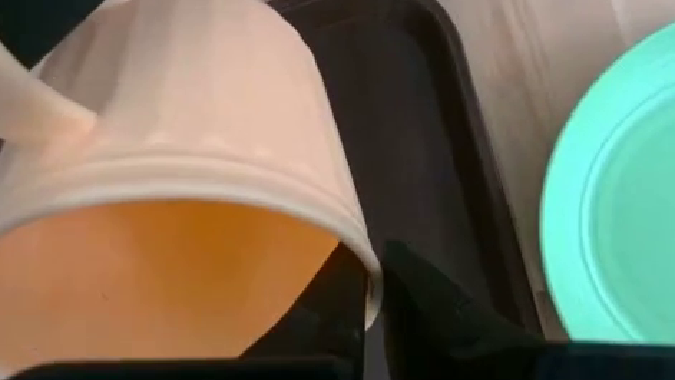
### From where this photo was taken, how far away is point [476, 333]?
Around 2.5in

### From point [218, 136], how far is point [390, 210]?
Around 9.1in

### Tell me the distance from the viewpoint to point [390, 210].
Around 12.2in

